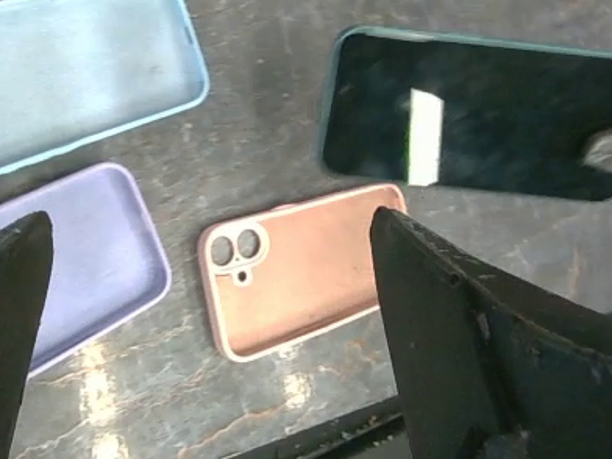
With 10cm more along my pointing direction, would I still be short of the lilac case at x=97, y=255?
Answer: No
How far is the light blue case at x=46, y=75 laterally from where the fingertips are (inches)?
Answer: 3.2in to the left
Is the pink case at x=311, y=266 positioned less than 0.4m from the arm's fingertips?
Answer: Yes
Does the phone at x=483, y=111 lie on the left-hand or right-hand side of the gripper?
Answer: Right
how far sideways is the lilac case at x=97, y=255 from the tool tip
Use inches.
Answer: 2.2in to the left
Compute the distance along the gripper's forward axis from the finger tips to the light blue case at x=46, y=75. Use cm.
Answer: About 13.8cm
